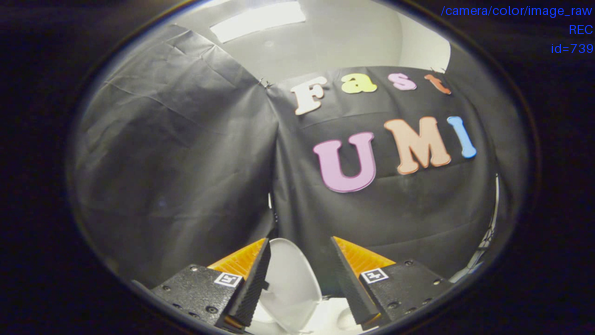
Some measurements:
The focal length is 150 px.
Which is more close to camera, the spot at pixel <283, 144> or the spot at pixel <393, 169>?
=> the spot at pixel <393, 169>
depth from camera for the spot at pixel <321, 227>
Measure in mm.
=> 609 mm
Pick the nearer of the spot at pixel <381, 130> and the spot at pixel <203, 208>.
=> the spot at pixel <203, 208>
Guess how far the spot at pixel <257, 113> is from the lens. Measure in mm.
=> 868 mm
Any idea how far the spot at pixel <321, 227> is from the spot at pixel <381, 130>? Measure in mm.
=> 595 mm
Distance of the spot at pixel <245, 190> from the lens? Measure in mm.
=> 594 mm
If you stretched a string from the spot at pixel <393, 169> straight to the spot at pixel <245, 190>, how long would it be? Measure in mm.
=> 644 mm
